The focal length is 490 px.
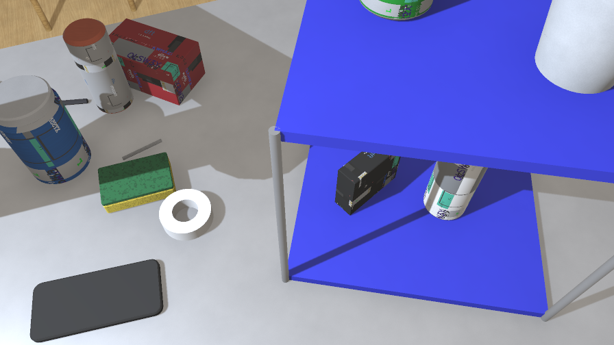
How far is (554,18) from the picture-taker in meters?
0.351

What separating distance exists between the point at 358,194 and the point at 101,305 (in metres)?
0.317

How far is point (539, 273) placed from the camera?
0.570 m

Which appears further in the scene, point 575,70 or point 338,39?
point 338,39

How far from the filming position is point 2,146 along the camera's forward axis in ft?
2.249

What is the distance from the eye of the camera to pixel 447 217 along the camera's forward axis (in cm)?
59.9

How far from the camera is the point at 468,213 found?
61.5 centimetres

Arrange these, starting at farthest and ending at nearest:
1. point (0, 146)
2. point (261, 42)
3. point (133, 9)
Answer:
point (133, 9)
point (261, 42)
point (0, 146)

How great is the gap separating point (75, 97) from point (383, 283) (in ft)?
1.734

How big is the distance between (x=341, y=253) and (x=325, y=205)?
7.0 cm

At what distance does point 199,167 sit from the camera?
0.667 metres

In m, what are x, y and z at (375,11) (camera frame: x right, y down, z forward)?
(0.058, -0.137, 0.417)

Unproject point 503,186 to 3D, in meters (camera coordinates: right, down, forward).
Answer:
(0.255, 0.018, 0.639)

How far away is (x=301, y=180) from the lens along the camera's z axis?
656 millimetres

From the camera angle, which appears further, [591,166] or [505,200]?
[505,200]

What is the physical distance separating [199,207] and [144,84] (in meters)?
0.234

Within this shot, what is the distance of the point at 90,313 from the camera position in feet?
1.782
